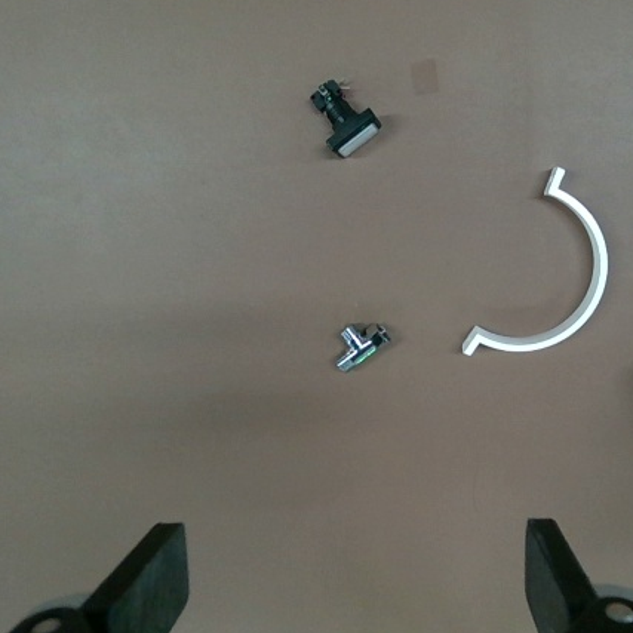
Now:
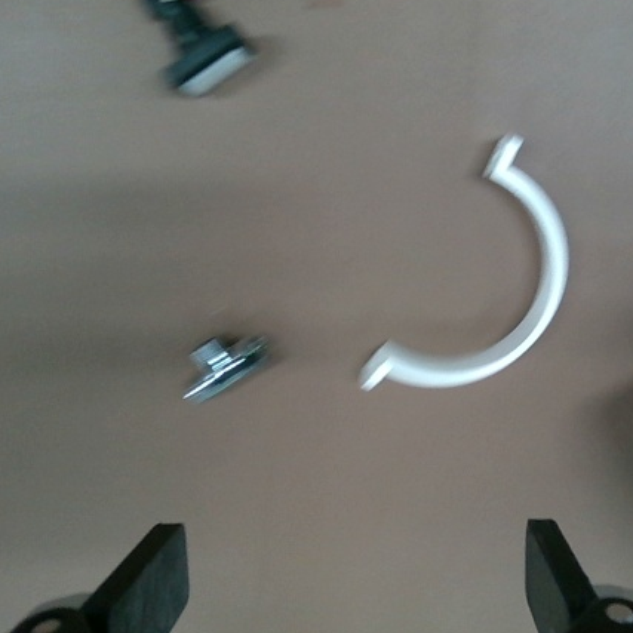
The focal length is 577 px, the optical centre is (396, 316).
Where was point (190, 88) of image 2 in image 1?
[341, 152]
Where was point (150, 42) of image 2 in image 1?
[316, 126]
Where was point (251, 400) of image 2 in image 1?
[379, 372]
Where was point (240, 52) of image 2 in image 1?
[372, 126]
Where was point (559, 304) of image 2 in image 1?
[605, 288]
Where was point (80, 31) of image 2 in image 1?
[272, 124]
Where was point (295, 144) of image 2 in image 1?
[409, 184]
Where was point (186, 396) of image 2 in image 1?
[333, 369]
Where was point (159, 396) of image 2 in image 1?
[314, 370]
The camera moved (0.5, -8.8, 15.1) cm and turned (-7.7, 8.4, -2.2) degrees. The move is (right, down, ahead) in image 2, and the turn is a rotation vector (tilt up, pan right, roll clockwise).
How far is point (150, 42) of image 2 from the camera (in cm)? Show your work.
In image 1: (316, 126)
Lens distortion: small
With the camera's turn undone = (316, 126) rotated by (7.7, -8.4, 2.2) degrees = (230, 23)
Disparity in x = 230 − 150 = 80 px
Pixels from centre = 230 − 396 = -166 px
Depth = (focal length × move right − pixels from centre × move ahead) / disparity = (577 × 0.5 − (-166) × 15.1) / 80 = (288.5 − (-2506.6)) / 80 = 2795.1 / 80 = 34.9 cm
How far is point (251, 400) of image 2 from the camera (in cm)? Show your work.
In image 1: (379, 372)
Lens distortion: small
With the camera's turn undone = (379, 372) rotated by (7.7, -8.4, 2.2) degrees = (293, 292)
Disparity in y = 292 − 400 = -108 px
Pixels from centre = 292 − 316 = -24 px
Depth = (focal length × move down − pixels from centre × move ahead) / disparity = (577 × (-8.8) − (-24) × 15.1) / (-108) = (-5077.6 − (-362.4)) / (-108) = -4715.2 / (-108) = 43.7 cm
